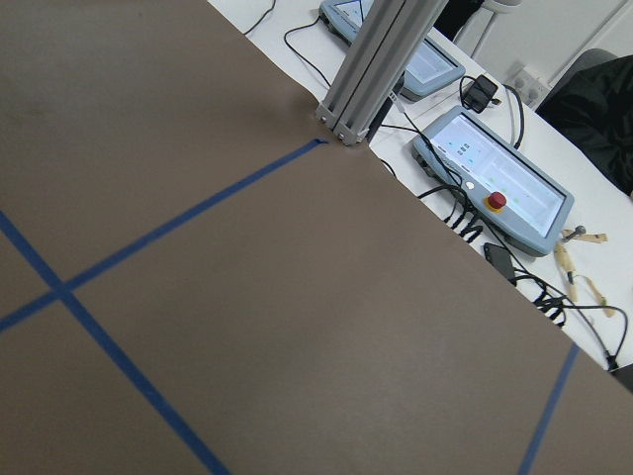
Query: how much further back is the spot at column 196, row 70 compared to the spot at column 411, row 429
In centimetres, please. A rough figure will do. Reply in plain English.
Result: That's about 16cm.
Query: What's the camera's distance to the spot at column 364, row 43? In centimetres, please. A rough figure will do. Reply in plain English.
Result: That's 51cm.
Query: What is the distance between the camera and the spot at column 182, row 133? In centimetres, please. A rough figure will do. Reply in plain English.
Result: It's 51cm away.
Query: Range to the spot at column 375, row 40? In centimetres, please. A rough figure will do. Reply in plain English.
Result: Depth: 50cm.
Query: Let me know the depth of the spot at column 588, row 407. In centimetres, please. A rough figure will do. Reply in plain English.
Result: Roughly 51cm.
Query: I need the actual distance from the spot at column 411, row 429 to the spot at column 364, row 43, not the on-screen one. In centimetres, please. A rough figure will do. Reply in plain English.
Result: ~40cm
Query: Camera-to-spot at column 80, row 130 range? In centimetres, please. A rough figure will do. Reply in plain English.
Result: About 46cm from the camera.
